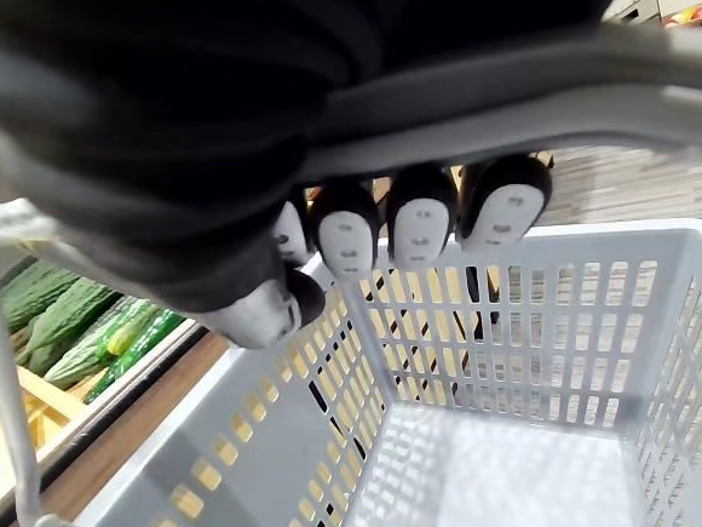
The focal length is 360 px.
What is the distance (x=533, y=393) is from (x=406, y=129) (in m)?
0.30

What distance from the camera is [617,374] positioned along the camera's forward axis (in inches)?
10.46

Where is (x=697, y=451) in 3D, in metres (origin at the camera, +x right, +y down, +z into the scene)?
(0.172, 0.093, 0.172)

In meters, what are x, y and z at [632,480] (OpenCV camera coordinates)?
(0.208, 0.160, 0.258)

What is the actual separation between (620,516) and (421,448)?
151mm

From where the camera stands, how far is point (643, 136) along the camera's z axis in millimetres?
63

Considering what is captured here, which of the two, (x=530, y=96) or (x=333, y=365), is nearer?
(x=530, y=96)

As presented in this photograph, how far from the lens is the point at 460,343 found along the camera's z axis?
30.1 cm

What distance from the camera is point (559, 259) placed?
23.7 cm

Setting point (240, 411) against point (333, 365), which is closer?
point (240, 411)

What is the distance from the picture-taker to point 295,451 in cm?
24.3

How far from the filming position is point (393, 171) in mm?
79

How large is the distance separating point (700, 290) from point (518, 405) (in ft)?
0.57

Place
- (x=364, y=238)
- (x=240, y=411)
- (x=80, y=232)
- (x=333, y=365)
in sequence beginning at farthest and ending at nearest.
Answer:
1. (x=333, y=365)
2. (x=240, y=411)
3. (x=364, y=238)
4. (x=80, y=232)

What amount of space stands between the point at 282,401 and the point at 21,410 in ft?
0.45

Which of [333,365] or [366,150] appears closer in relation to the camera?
[366,150]

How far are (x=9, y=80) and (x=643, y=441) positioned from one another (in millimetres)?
359

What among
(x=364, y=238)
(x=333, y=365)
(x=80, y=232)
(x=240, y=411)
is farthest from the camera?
(x=333, y=365)

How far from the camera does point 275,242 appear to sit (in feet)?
0.28

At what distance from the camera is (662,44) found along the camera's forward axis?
0.06m

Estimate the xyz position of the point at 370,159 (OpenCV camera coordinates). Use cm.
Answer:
(0.4, -2.1, 7.5)

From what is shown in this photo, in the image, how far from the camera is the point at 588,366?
10.37 inches

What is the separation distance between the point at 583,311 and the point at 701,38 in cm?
22.8
